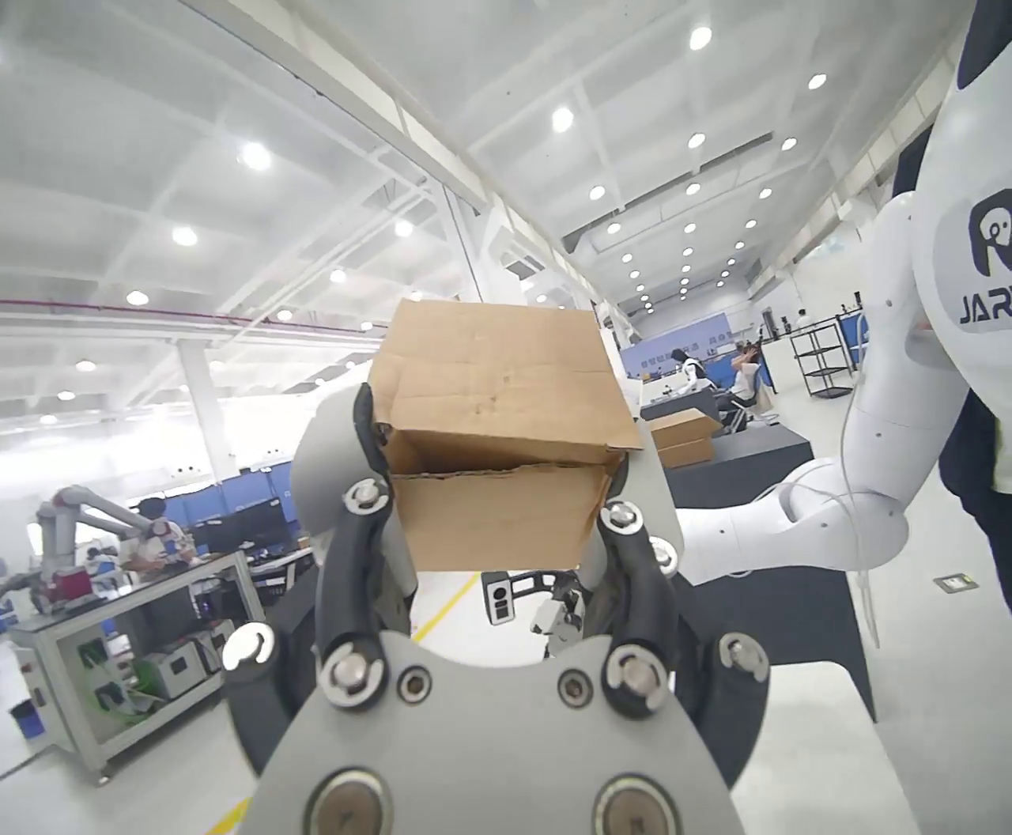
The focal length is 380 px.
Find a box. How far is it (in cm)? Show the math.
Location: (504, 421)
Endpoints: (381, 436), (638, 436)
Size in pixels = 638 - 381 = 257 px
Physical size ≈ 7.2 cm
Distance = focal length · physical size / size in pixels = 380 · 7.2 / 257 = 10.6 cm
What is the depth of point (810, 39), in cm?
325.2
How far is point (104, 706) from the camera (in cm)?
193.4
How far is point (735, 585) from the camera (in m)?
1.12
